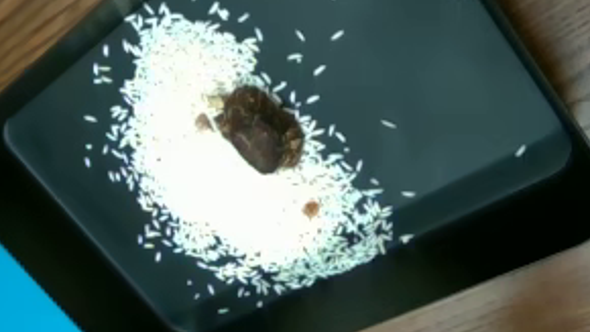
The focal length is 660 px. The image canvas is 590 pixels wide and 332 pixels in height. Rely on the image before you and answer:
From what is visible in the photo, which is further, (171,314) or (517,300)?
(171,314)

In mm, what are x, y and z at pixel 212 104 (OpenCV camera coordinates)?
(-40, -29, 312)

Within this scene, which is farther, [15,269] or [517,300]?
[15,269]

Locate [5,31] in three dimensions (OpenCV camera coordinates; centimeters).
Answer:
(-14.8, -6.8, 32.3)

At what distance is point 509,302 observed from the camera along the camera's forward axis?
0.336 metres

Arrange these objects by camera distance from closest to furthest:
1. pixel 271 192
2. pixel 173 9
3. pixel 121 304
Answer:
pixel 173 9 → pixel 271 192 → pixel 121 304

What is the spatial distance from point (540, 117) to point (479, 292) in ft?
0.326

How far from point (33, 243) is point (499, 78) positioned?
25.3 cm

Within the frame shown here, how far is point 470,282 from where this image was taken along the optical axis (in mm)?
294

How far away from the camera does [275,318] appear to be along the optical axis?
36.3cm

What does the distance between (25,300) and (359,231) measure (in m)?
0.228

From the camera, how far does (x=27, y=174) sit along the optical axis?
36.0 cm

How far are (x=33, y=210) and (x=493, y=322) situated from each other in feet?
0.827

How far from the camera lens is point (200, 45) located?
0.984 ft

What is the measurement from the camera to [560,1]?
260mm

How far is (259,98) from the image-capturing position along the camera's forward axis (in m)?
0.306

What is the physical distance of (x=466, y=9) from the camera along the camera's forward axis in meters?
0.268

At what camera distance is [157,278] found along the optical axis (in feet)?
1.246

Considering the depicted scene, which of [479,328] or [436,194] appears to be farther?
[479,328]

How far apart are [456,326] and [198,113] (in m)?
0.173

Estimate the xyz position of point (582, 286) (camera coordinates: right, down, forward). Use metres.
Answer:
(0.134, 0.056, 0.322)

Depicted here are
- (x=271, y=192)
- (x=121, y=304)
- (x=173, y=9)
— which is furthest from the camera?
(x=121, y=304)

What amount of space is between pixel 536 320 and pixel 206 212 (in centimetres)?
17.3
